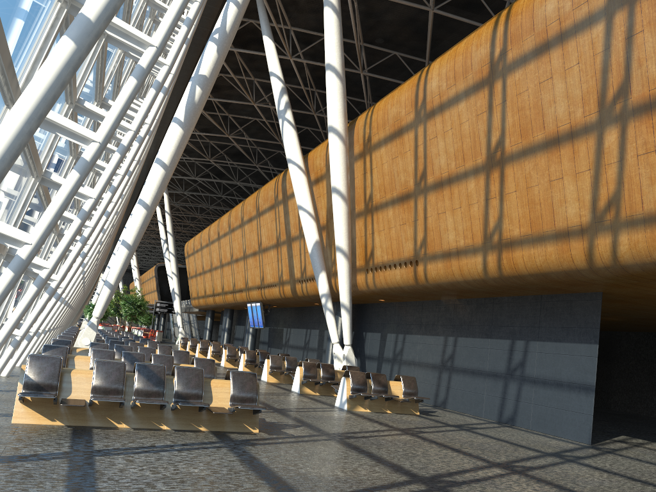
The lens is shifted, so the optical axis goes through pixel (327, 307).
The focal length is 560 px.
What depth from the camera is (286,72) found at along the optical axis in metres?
34.1

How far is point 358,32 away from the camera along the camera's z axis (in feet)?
90.0

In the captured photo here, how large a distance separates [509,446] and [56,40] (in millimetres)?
8791

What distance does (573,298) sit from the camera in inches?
468

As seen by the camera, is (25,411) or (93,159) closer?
(93,159)

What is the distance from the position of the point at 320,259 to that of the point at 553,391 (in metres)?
9.08

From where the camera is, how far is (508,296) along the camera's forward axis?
539 inches

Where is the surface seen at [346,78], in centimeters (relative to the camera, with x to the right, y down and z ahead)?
(113, -1411, 3483)

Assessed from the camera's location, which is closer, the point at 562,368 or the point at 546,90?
the point at 546,90

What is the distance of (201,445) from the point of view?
7.01 m

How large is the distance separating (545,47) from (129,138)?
23.2 feet

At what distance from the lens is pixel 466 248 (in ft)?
40.4

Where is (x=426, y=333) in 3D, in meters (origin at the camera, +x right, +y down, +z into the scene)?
(2.94, 0.78, 16.79)

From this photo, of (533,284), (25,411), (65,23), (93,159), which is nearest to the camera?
(93,159)

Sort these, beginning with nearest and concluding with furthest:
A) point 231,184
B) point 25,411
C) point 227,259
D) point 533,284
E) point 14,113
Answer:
1. point 14,113
2. point 25,411
3. point 533,284
4. point 227,259
5. point 231,184

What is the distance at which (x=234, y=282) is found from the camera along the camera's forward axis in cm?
3115

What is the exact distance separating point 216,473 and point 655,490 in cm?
561

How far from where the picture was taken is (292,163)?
19.3 metres

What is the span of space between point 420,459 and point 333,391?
817 cm

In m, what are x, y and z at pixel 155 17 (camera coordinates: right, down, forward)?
(-4.06, -6.84, 13.33)

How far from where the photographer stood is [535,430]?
12415 millimetres

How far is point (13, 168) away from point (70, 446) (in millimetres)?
3094

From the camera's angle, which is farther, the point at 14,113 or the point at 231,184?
the point at 231,184
